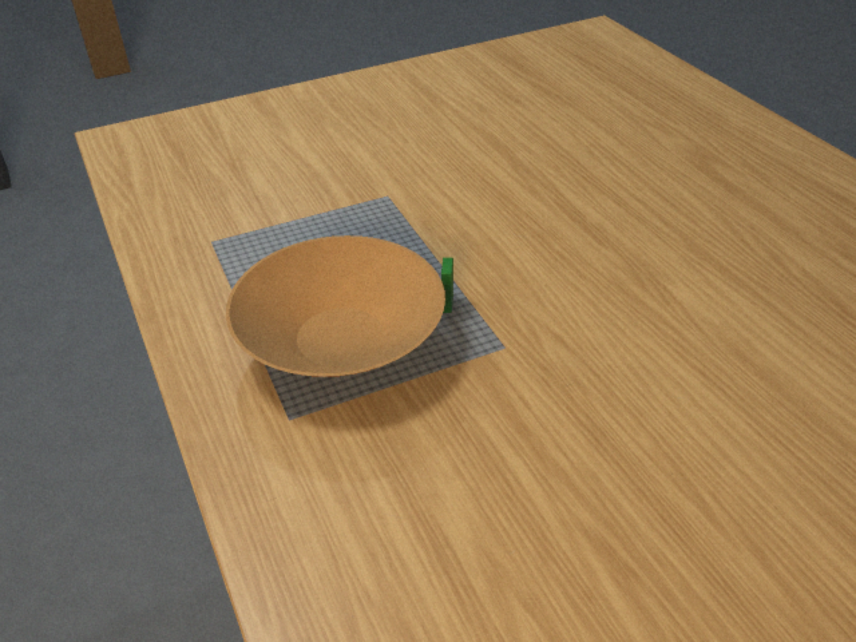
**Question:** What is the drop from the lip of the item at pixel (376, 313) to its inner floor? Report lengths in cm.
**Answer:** 6 centimeters.

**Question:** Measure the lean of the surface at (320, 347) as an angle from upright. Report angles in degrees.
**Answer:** 90 deg.

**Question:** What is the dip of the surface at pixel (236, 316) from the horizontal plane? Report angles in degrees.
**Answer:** 44 deg.

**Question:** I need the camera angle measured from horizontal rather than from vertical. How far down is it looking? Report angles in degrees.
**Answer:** 41 deg.

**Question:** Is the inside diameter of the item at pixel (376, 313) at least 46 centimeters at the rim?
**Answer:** No.

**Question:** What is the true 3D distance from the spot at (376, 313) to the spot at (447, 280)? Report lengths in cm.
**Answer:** 10 centimeters.

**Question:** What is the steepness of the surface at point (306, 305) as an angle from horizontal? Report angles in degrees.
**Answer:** 36 deg.

